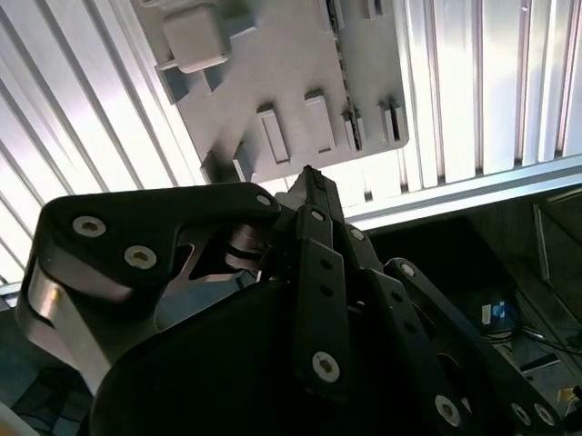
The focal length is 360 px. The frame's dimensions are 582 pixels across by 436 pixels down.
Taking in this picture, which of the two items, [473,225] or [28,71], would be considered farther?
[473,225]

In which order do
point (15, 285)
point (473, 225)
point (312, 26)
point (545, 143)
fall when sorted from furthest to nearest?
point (473, 225), point (15, 285), point (545, 143), point (312, 26)

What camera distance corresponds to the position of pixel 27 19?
1.023ft

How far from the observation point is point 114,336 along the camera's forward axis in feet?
0.234

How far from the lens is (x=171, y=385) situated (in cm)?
5.8

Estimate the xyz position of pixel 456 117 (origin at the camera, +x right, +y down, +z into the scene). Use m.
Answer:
(0.163, -0.095, 0.349)

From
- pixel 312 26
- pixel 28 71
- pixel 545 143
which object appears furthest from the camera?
pixel 545 143

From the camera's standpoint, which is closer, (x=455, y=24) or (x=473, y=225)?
(x=455, y=24)

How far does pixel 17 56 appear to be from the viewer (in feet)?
1.073

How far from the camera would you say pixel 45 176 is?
390mm

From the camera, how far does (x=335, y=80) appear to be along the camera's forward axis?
32.8 centimetres

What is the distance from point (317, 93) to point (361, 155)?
0.078 m

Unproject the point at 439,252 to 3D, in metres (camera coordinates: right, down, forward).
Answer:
(0.514, 0.130, 1.232)

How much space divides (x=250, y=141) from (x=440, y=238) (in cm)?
110.4

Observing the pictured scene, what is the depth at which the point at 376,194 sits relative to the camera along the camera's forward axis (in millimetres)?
396

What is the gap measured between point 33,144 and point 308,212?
376mm

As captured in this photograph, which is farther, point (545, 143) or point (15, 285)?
point (15, 285)

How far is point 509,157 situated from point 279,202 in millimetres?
334

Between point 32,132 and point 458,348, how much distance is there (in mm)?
426

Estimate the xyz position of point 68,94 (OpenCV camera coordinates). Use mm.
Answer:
(-214, -116, 345)

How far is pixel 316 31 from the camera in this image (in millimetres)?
308

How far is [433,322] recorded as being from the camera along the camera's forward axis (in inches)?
4.25
